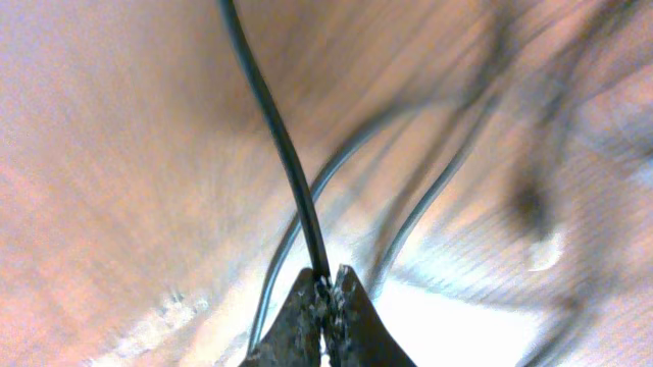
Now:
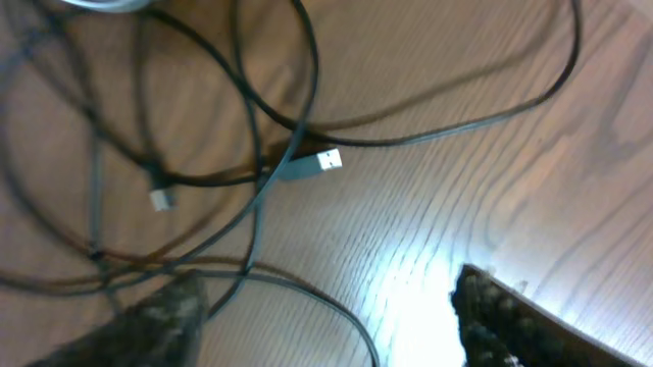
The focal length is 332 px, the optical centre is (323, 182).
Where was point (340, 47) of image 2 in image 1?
out of view
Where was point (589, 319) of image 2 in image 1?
out of view
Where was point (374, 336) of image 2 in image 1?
out of view
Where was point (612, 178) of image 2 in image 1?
out of view
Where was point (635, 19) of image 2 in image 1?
out of view
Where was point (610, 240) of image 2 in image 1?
out of view
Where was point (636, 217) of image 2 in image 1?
out of view
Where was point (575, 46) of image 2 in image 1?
out of view
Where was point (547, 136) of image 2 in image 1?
out of view
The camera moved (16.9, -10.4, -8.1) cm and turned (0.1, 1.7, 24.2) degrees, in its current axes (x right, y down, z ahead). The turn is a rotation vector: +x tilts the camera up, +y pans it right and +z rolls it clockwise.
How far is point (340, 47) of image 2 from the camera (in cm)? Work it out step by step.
Match in image 1: out of view, so can't triangulate
Estimated depth ≈ 21.3 cm
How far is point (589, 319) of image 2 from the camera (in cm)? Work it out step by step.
Match in image 1: out of view, so can't triangulate
Estimated depth ≈ 25.8 cm
